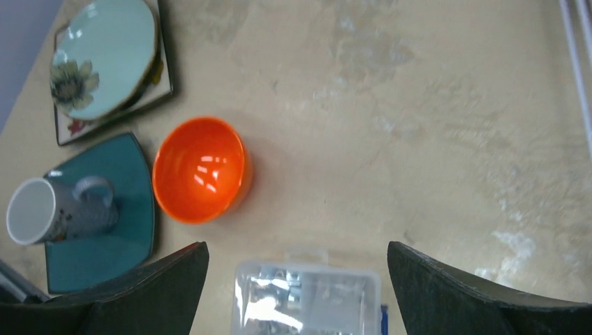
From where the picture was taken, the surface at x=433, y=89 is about 31 cm away.
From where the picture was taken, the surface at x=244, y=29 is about 40 cm away.
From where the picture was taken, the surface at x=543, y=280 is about 25 cm away.
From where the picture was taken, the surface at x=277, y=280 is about 30 cm away.
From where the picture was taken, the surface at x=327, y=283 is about 28 cm away.
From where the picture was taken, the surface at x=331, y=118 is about 33 cm away.
